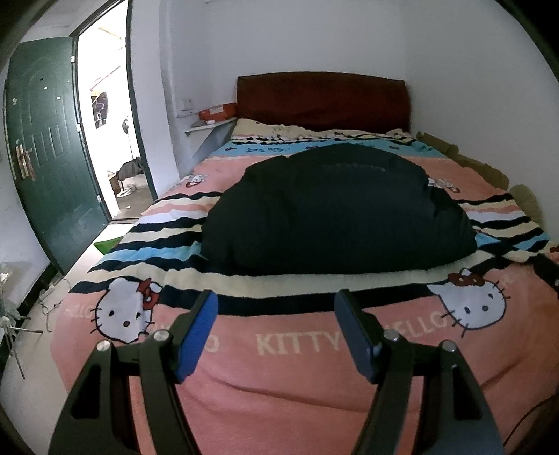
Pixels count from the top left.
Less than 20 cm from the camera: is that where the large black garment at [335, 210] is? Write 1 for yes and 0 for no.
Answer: 0
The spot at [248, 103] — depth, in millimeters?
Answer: 1479 mm
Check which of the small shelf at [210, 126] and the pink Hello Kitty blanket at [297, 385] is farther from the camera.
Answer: the small shelf
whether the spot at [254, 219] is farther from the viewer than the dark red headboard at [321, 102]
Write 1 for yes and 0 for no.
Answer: 0
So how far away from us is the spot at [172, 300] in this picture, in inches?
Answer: 11.1 in
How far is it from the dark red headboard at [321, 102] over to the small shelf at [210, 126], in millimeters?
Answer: 866 mm
